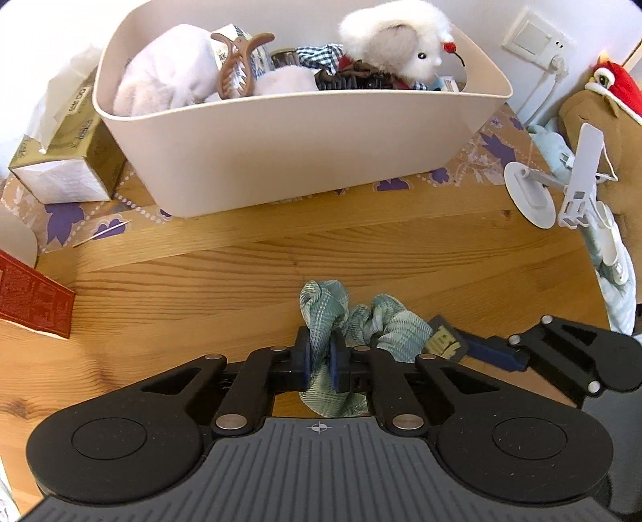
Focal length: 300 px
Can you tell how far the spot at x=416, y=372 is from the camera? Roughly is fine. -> 9 centimeters
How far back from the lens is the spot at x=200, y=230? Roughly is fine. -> 21 centimeters
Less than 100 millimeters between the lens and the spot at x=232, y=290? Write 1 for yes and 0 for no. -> 0
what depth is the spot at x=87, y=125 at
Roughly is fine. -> 16 centimeters
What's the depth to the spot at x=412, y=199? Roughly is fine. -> 26 centimeters
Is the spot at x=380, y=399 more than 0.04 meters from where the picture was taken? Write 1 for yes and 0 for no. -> 1
